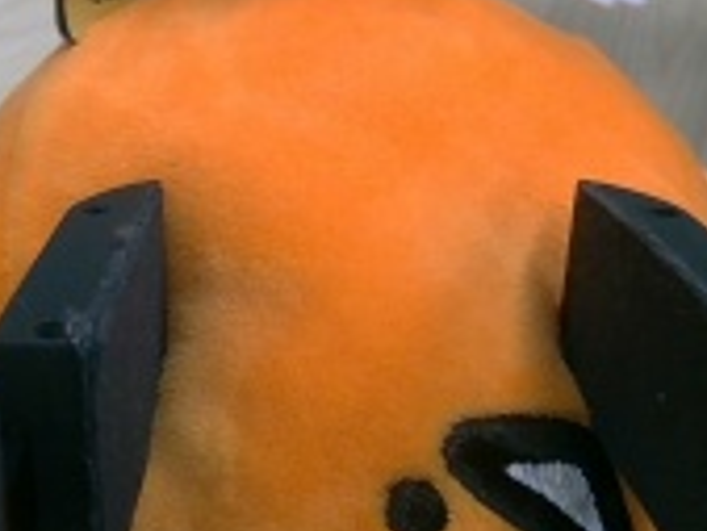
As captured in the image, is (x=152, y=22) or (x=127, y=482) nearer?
(x=127, y=482)

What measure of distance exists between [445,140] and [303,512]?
0.128 ft

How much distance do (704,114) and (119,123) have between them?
0.220 m

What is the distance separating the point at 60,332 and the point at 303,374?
0.024 meters

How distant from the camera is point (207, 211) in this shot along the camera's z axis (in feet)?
0.286

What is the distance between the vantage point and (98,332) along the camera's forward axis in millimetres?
67

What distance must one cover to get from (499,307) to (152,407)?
3.4 centimetres

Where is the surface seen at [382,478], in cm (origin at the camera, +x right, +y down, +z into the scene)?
(0.2, 1.9, 8.2)

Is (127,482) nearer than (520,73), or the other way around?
(127,482)

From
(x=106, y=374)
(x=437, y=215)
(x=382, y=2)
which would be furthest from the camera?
(x=382, y=2)

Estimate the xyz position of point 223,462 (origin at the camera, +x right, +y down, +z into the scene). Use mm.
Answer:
(-12, 17, 82)

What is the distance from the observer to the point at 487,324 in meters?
0.088

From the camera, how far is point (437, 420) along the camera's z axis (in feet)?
0.275

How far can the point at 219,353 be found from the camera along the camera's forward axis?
0.085 meters

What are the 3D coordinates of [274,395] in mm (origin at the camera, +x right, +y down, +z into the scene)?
(-7, 12, 83)

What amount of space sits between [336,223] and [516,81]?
0.092 feet

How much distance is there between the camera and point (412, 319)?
8.5cm

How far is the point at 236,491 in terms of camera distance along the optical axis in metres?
0.081

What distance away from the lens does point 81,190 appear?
8.9cm

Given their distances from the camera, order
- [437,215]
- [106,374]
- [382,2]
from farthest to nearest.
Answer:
1. [382,2]
2. [437,215]
3. [106,374]

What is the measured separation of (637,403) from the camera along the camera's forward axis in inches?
3.20
